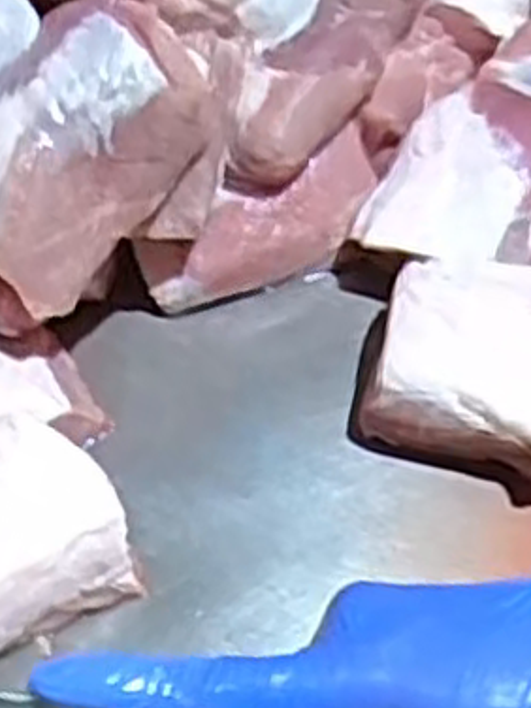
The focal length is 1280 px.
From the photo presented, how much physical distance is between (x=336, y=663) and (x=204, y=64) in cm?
51.0

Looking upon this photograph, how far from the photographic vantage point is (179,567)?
0.725 meters

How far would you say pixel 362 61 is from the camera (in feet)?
2.803

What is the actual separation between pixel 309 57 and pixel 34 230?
0.720ft

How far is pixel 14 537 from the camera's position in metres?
0.672

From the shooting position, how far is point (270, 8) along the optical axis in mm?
833

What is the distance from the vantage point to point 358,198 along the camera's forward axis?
882 mm

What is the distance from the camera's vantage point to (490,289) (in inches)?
30.50

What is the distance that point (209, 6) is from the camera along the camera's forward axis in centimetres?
82.4

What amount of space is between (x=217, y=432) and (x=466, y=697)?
1.526 feet

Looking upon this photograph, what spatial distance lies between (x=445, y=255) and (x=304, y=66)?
5.88 inches

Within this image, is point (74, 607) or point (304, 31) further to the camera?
point (304, 31)

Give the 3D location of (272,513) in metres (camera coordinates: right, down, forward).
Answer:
(0.004, 0.094, 0.750)

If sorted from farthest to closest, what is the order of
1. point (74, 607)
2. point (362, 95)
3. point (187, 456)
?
point (362, 95) > point (187, 456) > point (74, 607)

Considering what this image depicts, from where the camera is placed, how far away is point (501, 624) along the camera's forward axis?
35.2cm

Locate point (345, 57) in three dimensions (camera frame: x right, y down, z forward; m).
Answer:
(0.051, -0.188, 0.838)

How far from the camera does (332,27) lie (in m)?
0.844

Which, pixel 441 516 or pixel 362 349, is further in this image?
pixel 362 349

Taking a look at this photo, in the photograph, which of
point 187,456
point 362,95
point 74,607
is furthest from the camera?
point 362,95

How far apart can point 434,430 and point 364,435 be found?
5.5cm

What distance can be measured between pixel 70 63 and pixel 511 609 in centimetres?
48.3

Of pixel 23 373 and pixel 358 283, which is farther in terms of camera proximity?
pixel 358 283

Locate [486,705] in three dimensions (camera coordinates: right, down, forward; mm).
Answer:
(59, 93, 336)
